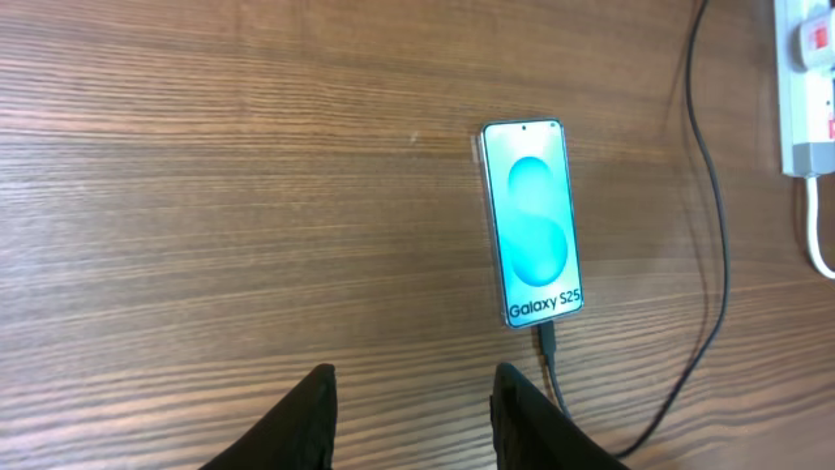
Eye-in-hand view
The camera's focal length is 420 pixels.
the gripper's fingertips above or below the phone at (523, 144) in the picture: Below.
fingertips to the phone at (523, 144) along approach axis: 229 mm.
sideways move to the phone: 75 mm to the right.
